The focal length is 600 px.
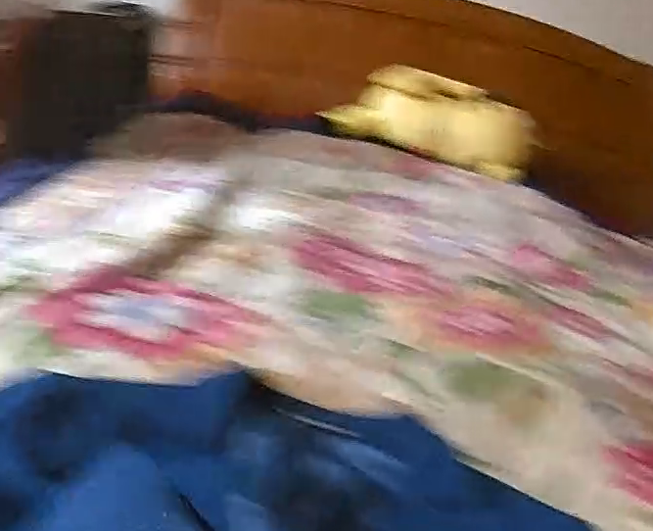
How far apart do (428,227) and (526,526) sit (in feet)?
2.529

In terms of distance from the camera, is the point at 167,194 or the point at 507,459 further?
the point at 167,194

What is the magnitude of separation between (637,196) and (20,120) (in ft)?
4.980

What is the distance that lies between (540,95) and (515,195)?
411 mm

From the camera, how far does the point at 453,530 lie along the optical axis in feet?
1.055

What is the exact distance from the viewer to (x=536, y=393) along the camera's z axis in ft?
1.778

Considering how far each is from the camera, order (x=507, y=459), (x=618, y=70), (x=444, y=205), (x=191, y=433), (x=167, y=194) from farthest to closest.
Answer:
(x=618, y=70) > (x=444, y=205) > (x=167, y=194) > (x=507, y=459) > (x=191, y=433)

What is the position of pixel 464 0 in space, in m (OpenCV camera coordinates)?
(0.400, -0.745, 1.552)

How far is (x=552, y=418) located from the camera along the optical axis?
501mm

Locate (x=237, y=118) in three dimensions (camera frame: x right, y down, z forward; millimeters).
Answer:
(-207, -374, 1492)

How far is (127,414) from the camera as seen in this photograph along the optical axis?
1.162 ft

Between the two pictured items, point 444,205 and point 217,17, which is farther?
point 217,17

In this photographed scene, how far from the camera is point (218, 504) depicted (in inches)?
11.93

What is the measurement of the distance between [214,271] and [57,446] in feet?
1.223

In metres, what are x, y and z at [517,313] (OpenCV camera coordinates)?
(0.243, 0.050, 0.750)

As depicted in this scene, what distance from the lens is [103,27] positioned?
4.103ft

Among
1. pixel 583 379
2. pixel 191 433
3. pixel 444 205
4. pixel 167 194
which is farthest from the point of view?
pixel 444 205

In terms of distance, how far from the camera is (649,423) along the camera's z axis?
21.13 inches

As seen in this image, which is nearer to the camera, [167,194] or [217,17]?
[167,194]

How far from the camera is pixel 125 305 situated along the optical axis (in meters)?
0.550

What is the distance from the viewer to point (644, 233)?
155.8 cm

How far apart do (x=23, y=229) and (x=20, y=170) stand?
33.6cm

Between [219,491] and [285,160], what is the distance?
1.033 m
